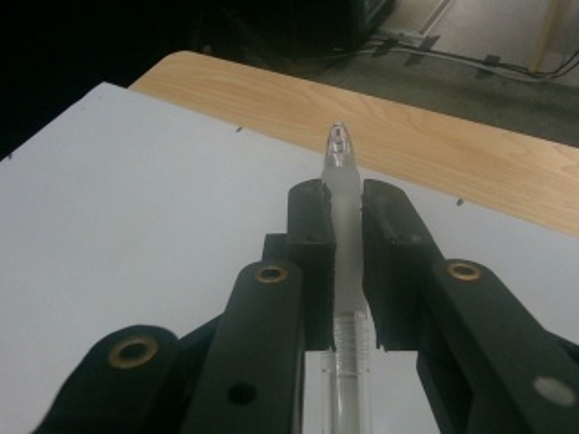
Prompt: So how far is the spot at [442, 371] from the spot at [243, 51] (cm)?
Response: approx 154.7 centimeters

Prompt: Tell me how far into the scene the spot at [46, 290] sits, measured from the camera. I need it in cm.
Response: 29.8 centimeters, roughly.

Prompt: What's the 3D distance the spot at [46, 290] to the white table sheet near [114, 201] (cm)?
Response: Around 8.4 centimeters.

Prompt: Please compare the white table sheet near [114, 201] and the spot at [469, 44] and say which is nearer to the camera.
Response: The white table sheet near [114, 201] is in front.

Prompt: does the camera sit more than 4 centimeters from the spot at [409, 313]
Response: yes

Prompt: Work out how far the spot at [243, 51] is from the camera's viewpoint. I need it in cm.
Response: 146.4 centimeters, roughly.

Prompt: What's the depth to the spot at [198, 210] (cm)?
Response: Depth: 31.5 centimeters.

